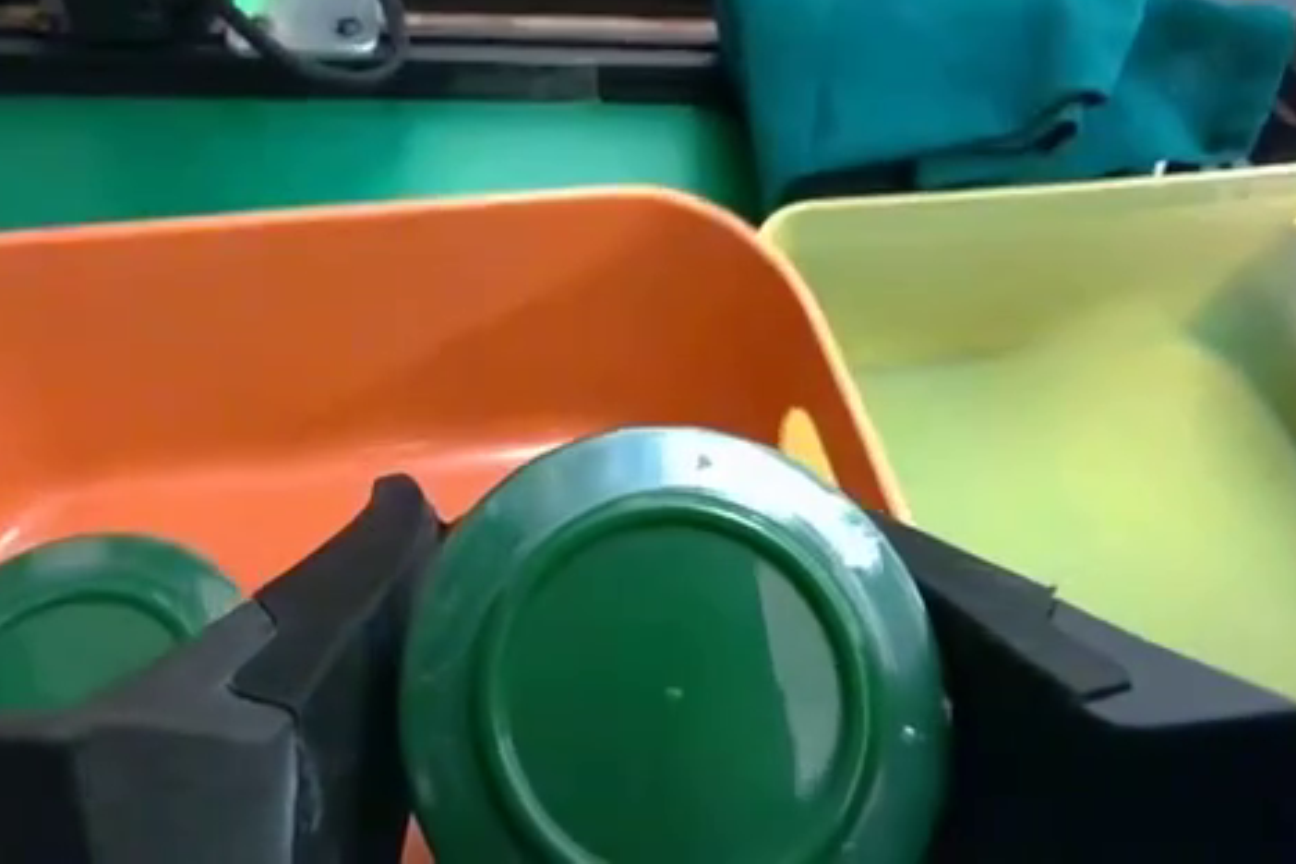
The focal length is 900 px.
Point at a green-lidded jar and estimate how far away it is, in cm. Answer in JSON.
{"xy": [674, 707], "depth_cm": 6.4}
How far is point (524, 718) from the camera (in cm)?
6.4
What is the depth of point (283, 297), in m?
0.191
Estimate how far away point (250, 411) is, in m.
0.216
